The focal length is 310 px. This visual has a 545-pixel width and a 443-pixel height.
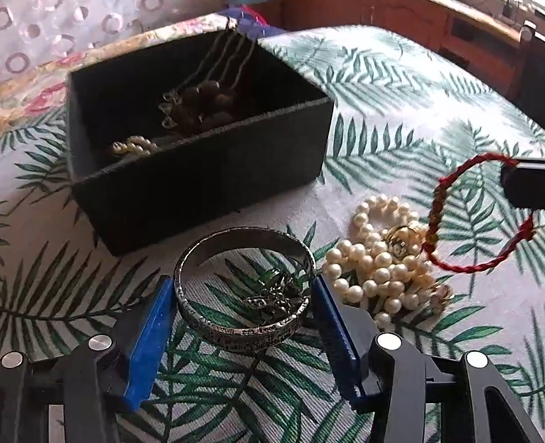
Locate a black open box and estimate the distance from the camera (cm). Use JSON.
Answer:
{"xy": [195, 141], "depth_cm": 12.0}

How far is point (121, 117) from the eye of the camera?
20.1cm

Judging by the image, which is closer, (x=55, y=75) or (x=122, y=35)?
(x=55, y=75)

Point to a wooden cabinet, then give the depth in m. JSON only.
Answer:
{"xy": [399, 4], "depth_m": 1.037}

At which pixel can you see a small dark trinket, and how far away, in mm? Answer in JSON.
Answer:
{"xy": [271, 300], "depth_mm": 132}

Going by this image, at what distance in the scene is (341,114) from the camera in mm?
231

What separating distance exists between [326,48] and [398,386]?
0.351 metres

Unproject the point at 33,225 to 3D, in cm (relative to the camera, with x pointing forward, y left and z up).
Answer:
(15.6, 14.9, -0.5)

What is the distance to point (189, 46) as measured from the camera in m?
0.197

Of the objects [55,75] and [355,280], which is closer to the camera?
[355,280]

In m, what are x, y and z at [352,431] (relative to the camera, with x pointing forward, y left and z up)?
(0.105, -0.034, -0.086)

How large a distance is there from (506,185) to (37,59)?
2.127 meters

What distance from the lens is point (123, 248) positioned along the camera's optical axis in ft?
0.472

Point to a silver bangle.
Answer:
[246,300]

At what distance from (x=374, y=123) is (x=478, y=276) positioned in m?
0.139

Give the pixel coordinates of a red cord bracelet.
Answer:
(475, 213)

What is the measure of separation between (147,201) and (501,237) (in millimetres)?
210

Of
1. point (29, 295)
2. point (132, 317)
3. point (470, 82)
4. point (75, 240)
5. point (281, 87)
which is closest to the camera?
point (132, 317)

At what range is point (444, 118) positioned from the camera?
243 millimetres

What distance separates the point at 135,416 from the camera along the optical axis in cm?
10.3

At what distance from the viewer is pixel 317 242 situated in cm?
16.1

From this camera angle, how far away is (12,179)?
17.9 cm
